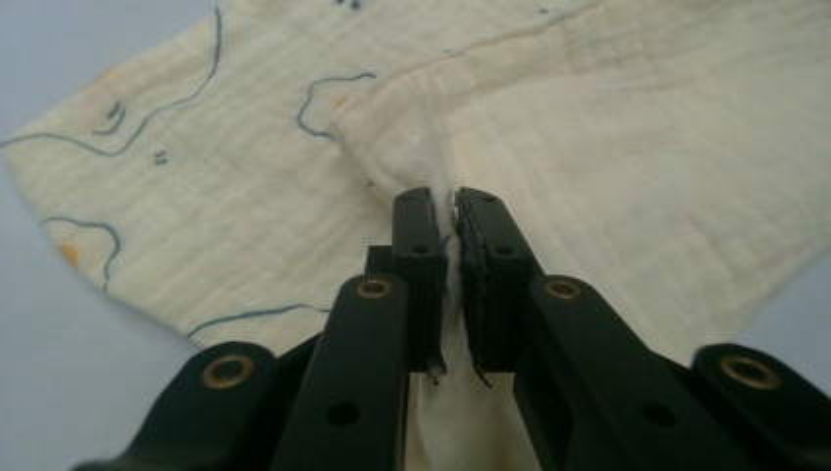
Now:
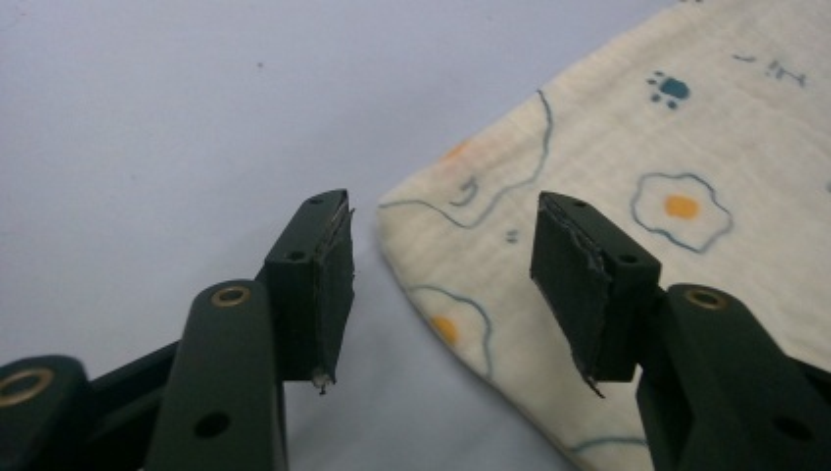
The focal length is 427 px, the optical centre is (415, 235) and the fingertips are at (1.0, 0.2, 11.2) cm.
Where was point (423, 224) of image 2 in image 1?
[50, 157]
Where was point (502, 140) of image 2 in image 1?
[157, 62]
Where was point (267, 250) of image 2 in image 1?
out of view
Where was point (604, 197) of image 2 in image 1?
[270, 109]
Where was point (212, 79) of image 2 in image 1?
out of view
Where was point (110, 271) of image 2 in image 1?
out of view
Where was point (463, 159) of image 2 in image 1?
[106, 86]
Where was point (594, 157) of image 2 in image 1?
[266, 70]
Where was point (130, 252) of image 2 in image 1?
out of view
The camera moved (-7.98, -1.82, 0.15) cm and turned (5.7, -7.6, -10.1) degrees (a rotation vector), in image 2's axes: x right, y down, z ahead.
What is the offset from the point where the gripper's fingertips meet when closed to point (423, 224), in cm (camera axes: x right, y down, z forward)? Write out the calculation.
Match in image 1: (50, 157)
Lens distortion: small
Corrected for the turn = (50, 157) rotated by (-5.7, 7.6, 10.1) degrees = (157, 154)
Shift in x = 157 - 423 = -266 px
Pixels from centre = 157 - 415 = -258 px
Depth = (focal length * move right - pixels from centre * move ahead) / shift = (427 * (-7.98) - (-258) * 0.15) / (-266) = (-3407.46 - (-38.7)) / (-266) = -3368.76 / (-266) = 12.7 cm
Right of the camera = (x - centre x) * depth / focal length = (423 - 415) * 12.7 / 427 = 0.2 cm
Down from the camera = (y - centre y) * depth / focal length = (224 - 235) * 12.7 / 427 = -0.3 cm
Offset = (right, down, depth) - fingertips = (0.2, -0.3, 12.7) - (1.0, 0.2, 11.2) = (-0.8, -0.5, 1.5) cm
Would closing now pinch that exact spot? no
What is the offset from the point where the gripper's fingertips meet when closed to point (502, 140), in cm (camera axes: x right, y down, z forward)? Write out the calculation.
Match in image 1: (157, 62)
Lens distortion: small
Corrected for the turn = (157, 62) rotated by (-5.7, 7.6, 10.1) degrees = (263, 85)
Shift in x = 263 - 502 = -239 px
Pixels from centre = 263 - 415 = -152 px
Depth = (focal length * move right - pixels from centre * move ahead) / shift = (427 * (-7.98) - (-152) * 0.15) / (-239) = (-3407.46 - (-22.8)) / (-239) = -3384.66 / (-239) = 14.2 cm
Right of the camera = (x - centre x) * depth / focal length = (502 - 415) * 14.2 / 427 = 2.9 cm
Down from the camera = (y - centre y) * depth / focal length = (140 - 235) * 14.2 / 427 = -3.2 cm
Offset = (right, down, depth) - fingertips = (2.9, -3.2, 14.2) - (1.0, 0.2, 11.2) = (1.9, -3.4, 3.0) cm
Would closing now pinch that exact spot? no
